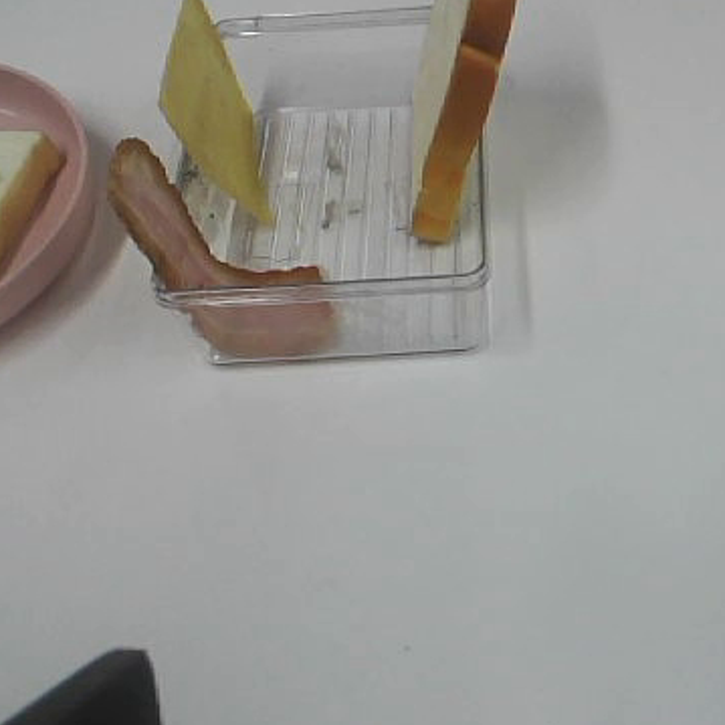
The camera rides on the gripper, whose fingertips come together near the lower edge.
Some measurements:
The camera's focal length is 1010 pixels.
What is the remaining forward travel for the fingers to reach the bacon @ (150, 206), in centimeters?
About 30.0 cm, forward only.
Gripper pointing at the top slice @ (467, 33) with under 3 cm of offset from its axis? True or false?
False.
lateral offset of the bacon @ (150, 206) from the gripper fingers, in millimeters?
Approximately 133 mm left.
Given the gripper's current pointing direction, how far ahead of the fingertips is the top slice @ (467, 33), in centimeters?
Roughly 32.2 cm.
